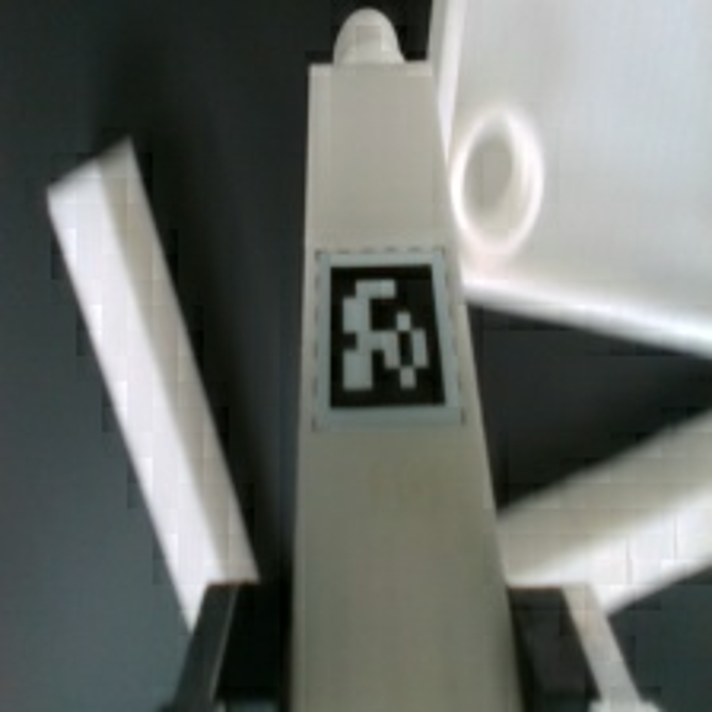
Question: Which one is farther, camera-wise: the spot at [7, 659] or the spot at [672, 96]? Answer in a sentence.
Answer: The spot at [7, 659] is the farther one.

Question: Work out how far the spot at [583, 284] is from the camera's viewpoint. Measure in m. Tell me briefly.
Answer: About 0.218 m from the camera.

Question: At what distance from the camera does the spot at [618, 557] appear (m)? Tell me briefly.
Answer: 0.218 m or so.

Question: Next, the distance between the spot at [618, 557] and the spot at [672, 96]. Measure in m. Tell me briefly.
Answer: Estimated: 0.110 m.

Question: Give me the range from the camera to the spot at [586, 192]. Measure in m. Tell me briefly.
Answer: Looks like 0.212 m.

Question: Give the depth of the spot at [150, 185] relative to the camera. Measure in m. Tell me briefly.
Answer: 0.211 m.

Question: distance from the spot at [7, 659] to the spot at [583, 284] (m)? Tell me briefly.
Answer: Approximately 0.304 m.

